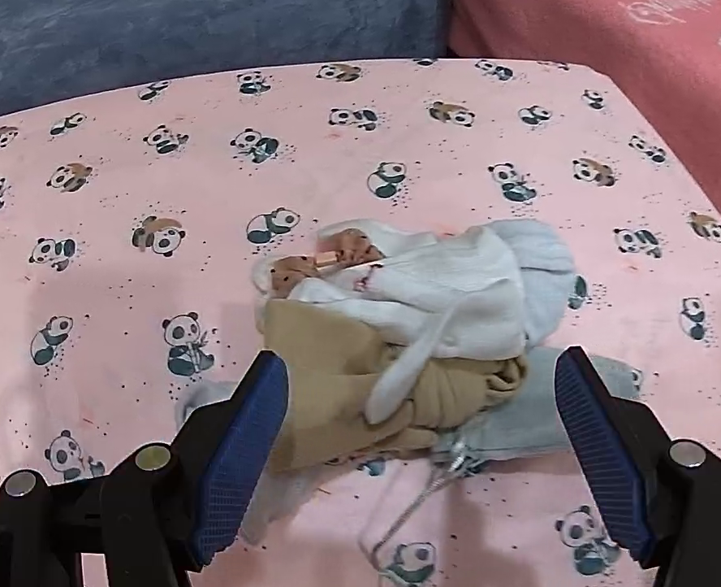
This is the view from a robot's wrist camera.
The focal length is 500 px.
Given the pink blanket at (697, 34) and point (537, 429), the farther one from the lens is the pink blanket at (697, 34).
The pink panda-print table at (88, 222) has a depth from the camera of 286 millimetres.
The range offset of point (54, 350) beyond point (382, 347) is 49 millimetres.
